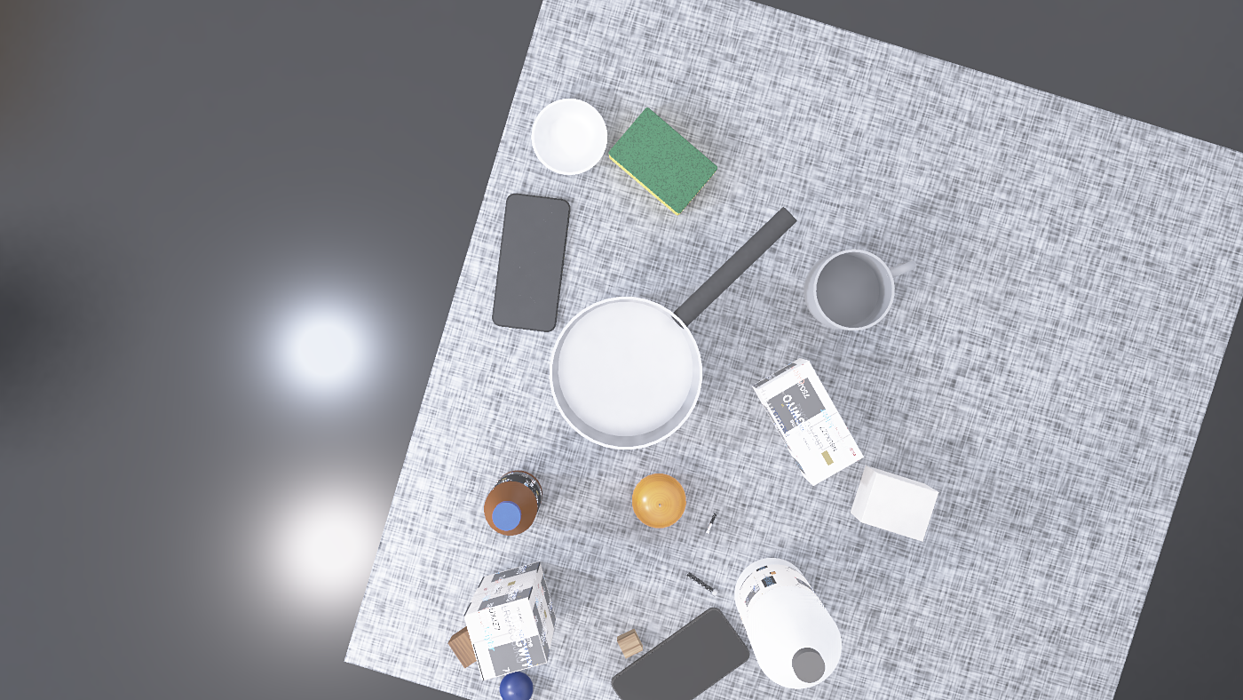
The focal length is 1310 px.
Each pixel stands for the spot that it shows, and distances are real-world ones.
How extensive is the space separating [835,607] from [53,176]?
4.871ft

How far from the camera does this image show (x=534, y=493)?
4.795ft

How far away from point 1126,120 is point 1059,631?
0.608 m

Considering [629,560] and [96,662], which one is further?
[96,662]

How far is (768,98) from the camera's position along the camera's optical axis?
1.531m

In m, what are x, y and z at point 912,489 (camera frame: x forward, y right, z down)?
(1.477, 0.329, 0.158)

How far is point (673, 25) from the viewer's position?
1.528 m

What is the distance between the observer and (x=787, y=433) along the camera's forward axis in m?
1.469

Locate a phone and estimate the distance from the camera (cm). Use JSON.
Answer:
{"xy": [684, 662], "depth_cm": 154.6}

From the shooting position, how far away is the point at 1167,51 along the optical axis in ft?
7.149

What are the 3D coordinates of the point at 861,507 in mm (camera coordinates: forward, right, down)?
(1498, 275, 181)

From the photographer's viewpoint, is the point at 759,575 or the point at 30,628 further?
the point at 30,628

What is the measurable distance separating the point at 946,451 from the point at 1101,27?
3.284 ft

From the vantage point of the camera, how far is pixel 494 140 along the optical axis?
7.162ft

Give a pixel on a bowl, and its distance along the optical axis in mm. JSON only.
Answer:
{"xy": [569, 136], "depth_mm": 1528}

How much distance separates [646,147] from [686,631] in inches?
22.35

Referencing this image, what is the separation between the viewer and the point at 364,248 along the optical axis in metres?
2.189

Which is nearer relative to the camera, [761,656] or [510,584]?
[761,656]

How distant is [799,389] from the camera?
1467mm
